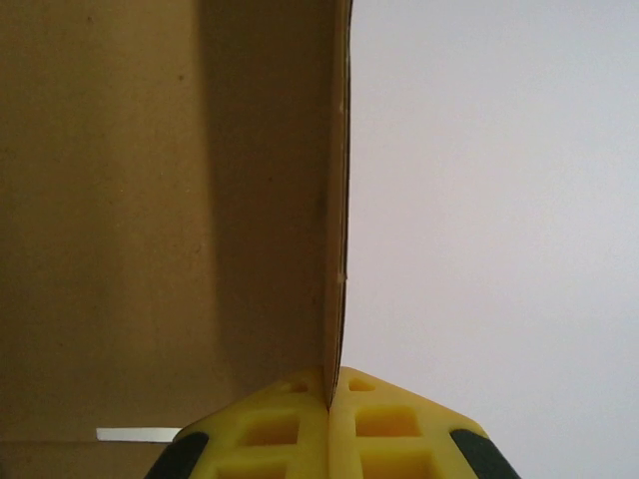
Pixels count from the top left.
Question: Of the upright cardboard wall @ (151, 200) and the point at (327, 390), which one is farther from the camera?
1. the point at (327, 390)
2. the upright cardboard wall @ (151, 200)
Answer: 2. the upright cardboard wall @ (151, 200)

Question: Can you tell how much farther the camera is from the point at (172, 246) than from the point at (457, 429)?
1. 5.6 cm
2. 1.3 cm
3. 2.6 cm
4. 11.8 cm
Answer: 1. 5.6 cm

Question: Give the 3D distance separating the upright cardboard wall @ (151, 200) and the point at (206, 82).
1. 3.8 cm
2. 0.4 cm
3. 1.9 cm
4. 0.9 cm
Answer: 1. 3.8 cm

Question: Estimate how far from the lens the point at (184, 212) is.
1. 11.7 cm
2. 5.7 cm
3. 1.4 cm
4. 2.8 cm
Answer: 1. 11.7 cm

